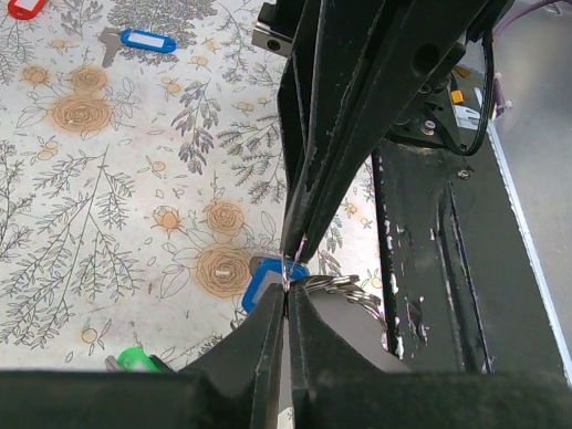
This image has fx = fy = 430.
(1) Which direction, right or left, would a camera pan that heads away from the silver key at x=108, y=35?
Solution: right
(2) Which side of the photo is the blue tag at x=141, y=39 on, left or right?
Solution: left
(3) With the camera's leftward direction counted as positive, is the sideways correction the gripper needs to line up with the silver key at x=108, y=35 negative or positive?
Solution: positive
